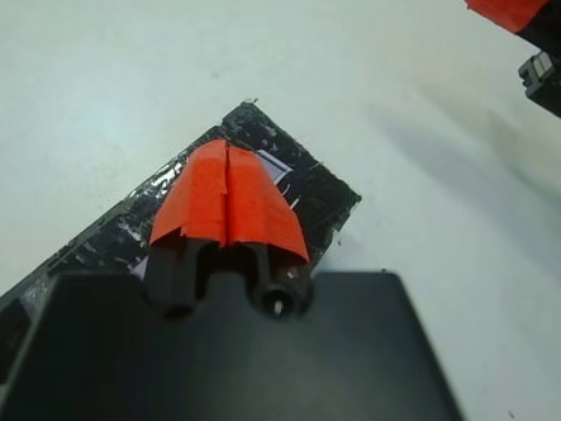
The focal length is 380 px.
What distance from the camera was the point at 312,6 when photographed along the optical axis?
0.237m

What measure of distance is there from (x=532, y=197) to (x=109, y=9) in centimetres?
24.0

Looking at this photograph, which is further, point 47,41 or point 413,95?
point 413,95

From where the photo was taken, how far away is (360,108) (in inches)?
8.05

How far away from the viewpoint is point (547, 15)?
0.169m

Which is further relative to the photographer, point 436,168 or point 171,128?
point 436,168

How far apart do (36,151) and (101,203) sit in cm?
3.0

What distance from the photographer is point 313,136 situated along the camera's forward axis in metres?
0.180

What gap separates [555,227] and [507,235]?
40 millimetres

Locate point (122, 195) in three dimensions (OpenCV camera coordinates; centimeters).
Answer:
(-5.5, -0.5, 12.6)

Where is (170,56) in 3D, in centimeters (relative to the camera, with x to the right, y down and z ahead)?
(-5.1, -7.1, 16.8)

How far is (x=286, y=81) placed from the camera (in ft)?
0.629

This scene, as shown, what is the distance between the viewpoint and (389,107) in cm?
21.5

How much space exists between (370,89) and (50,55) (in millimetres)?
162

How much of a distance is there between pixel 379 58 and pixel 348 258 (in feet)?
0.461

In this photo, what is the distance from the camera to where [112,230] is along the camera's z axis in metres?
0.099

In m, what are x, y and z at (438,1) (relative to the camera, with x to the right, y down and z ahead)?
(0.126, -0.167, 0.315)

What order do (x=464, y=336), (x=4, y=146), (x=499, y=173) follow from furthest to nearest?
(x=499, y=173) → (x=464, y=336) → (x=4, y=146)

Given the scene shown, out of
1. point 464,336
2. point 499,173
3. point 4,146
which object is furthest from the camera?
point 499,173

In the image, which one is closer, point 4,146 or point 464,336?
point 4,146

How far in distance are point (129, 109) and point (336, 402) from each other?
13.4 centimetres

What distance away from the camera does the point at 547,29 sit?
173 millimetres

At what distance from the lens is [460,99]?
24.9 centimetres
